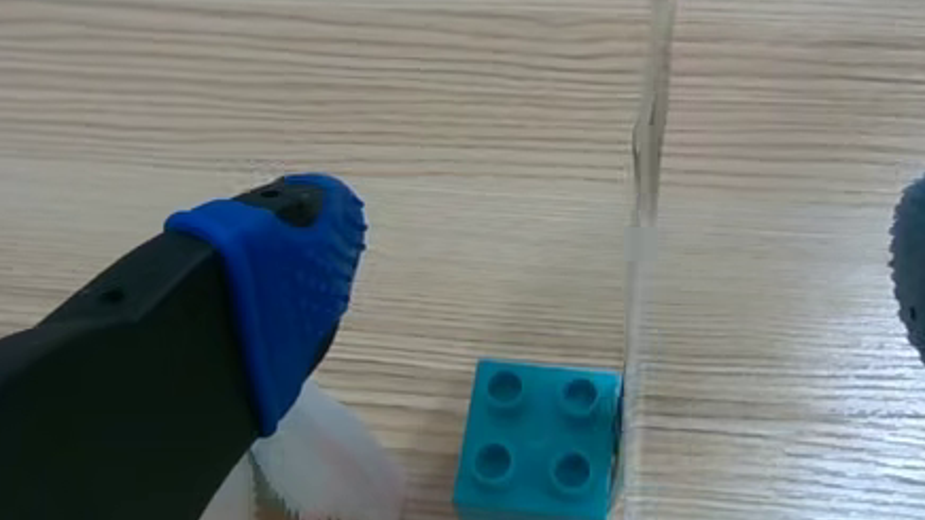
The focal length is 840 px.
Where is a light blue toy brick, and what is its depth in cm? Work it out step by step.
Location: (539, 446)
Edge pixels: (463, 443), (613, 458)
Size in pixels = √((613 - 463)² + (458 - 443)²) = 151 px
Physical size ≈ 3.1 cm
Distance from the camera = focal length · physical size / size in pixels = 840 · 3.1 / 151 = 17.2 cm
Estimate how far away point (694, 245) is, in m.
0.25
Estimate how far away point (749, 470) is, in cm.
21.0
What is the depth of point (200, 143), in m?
0.28
